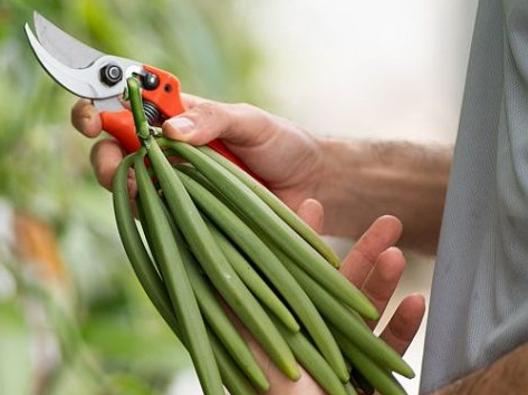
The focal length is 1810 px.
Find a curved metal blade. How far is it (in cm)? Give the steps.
Location: (78, 65)
Edge pixels: (25, 28), (122, 93)
Apparent size = √((122 − 25)² + (93 − 28)²) = 117 px
Physical size ≈ 7.2 cm
Depth = focal length × physical size / apparent size = 1810 × 7.2 / 117 = 111.4 cm
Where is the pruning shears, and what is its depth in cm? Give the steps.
Location: (108, 83)
Edge pixels: (27, 32), (241, 163)
Apparent size = √((241 − 27)² + (163 − 32)²) = 251 px
Physical size ≈ 15.7 cm
Depth = focal length × physical size / apparent size = 1810 × 15.7 / 251 = 113.2 cm
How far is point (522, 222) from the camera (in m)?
1.028
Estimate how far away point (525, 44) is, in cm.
102.7
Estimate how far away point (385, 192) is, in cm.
129.9
